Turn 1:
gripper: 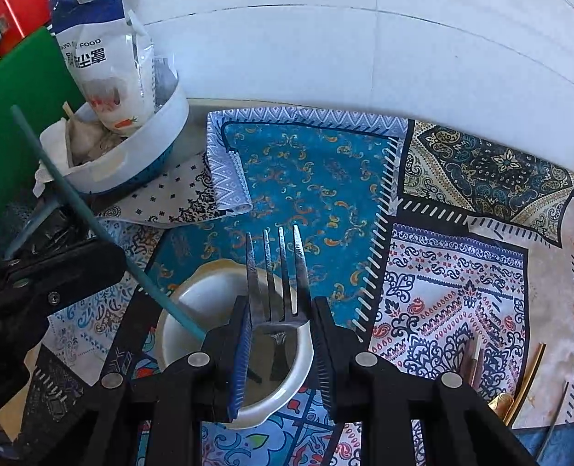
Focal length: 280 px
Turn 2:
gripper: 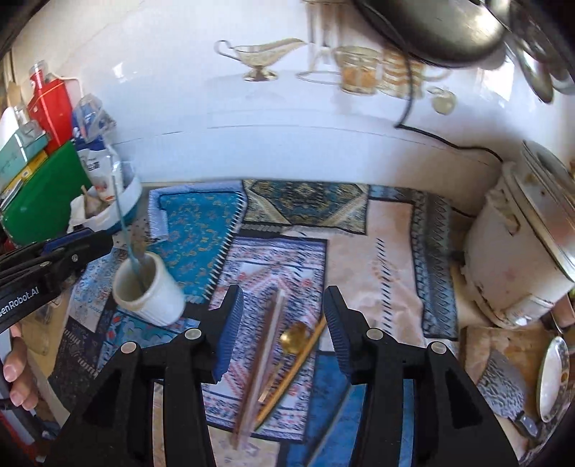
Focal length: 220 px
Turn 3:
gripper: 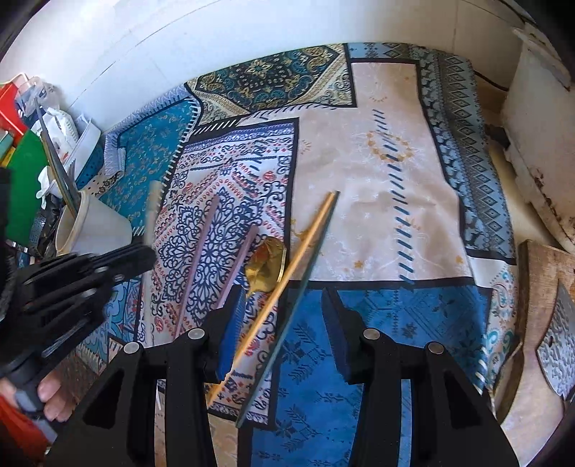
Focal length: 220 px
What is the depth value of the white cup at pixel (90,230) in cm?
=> 18.6
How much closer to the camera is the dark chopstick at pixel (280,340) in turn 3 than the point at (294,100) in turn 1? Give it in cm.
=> 14.3
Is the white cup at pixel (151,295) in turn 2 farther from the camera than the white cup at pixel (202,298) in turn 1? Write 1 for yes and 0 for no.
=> 1
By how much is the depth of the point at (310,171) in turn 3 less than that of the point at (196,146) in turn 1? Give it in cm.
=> 13.2
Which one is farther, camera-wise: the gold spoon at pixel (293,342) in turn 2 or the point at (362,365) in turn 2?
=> gold spoon at pixel (293,342) in turn 2
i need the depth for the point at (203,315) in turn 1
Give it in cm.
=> 16.9
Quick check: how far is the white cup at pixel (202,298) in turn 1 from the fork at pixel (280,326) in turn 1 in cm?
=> 6.6
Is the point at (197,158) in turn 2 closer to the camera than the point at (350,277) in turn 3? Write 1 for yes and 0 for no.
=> 0
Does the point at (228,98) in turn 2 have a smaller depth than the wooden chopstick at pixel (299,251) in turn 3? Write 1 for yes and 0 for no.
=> 0
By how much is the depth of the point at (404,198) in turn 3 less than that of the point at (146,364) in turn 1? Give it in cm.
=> 4.6
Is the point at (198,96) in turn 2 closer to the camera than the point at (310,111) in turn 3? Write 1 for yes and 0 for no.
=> 0
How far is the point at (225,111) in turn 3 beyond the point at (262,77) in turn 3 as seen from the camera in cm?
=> 4.2
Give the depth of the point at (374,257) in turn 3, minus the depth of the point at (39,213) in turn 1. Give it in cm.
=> -8.2
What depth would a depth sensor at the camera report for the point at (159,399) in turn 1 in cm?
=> 5.9
